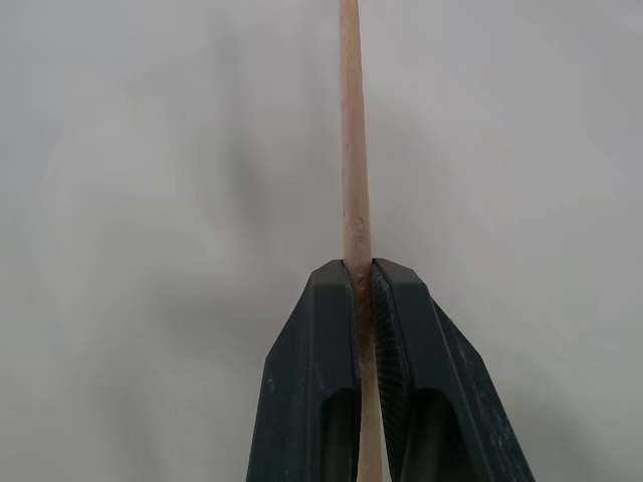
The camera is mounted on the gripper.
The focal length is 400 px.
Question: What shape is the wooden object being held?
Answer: long, thin and straight

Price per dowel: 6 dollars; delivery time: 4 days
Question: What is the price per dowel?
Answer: 6 dollars

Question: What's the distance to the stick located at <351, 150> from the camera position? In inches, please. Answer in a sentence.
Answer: The range from the camera to the stick located at <351, 150> is 3.9 in.

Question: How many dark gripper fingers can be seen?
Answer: There are two dark gripper fingers.

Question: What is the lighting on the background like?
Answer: The light is soft, with faint, blurry shadows on the pale background.

